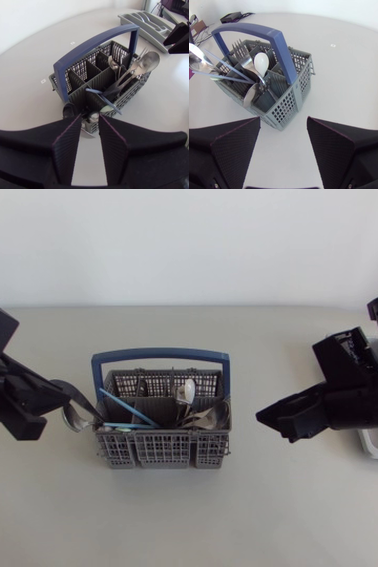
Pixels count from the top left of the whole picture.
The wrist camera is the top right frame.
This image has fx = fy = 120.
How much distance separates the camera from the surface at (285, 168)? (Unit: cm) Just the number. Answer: 22.6
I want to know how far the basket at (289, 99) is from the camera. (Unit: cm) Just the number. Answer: 21.5
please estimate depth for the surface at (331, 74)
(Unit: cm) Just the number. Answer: 33.4
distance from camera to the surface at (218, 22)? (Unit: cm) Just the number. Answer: 103.5
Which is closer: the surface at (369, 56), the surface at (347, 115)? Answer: surface at (347, 115)
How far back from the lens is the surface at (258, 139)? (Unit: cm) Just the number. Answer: 27.6
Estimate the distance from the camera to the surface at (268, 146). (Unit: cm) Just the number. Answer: 26.2
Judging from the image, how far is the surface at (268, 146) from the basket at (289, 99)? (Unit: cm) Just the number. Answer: 13.1
